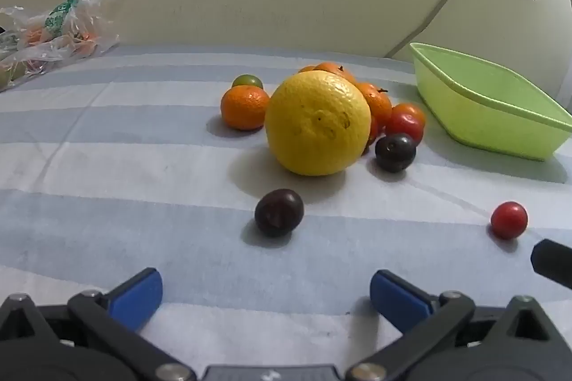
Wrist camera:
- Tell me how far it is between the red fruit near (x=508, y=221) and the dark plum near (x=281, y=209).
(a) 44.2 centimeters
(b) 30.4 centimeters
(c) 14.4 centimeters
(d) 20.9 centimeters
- c
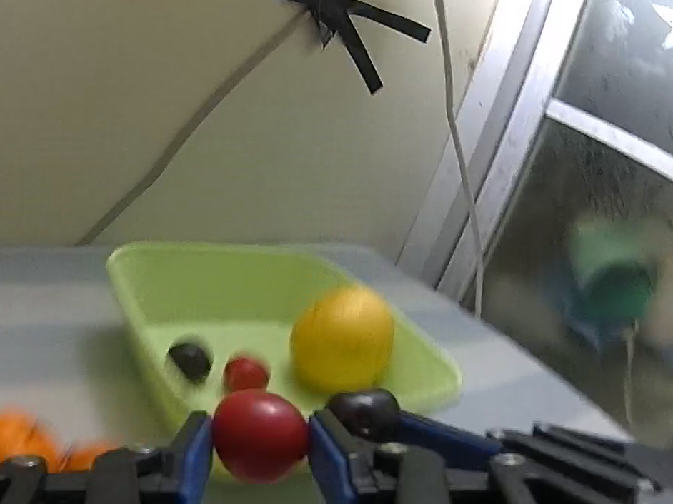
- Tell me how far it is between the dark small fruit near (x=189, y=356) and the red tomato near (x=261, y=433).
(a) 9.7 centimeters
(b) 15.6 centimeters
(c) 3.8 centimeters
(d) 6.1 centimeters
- b
